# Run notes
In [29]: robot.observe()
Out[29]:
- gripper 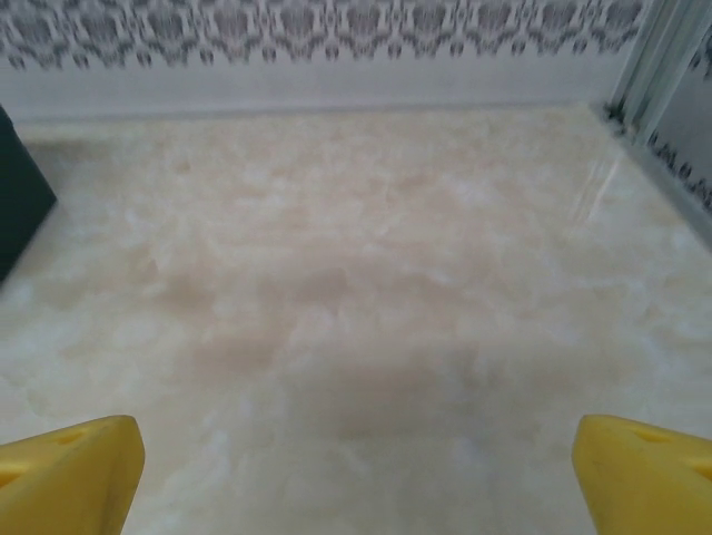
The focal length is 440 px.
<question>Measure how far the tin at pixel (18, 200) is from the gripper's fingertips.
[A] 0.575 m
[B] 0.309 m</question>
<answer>B</answer>
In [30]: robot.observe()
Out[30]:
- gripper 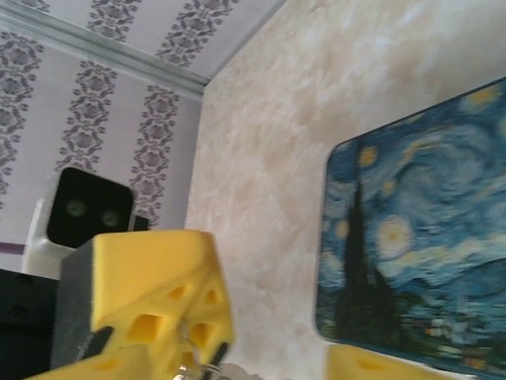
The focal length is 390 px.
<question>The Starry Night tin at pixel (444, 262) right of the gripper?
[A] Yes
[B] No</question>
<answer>A</answer>
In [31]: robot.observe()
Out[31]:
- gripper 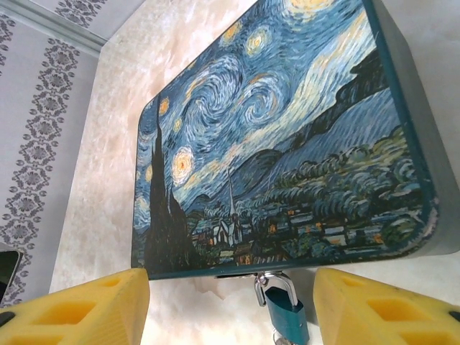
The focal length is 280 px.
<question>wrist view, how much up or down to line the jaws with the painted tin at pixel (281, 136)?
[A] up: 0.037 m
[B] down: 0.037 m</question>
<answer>A</answer>
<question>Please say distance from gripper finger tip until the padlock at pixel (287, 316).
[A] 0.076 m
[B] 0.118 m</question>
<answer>A</answer>
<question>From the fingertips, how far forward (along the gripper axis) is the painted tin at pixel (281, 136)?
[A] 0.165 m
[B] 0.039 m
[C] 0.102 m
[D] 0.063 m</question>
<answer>B</answer>
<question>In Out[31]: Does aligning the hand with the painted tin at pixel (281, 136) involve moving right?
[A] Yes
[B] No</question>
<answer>A</answer>
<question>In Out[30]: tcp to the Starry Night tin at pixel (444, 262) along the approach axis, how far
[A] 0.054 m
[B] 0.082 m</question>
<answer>B</answer>
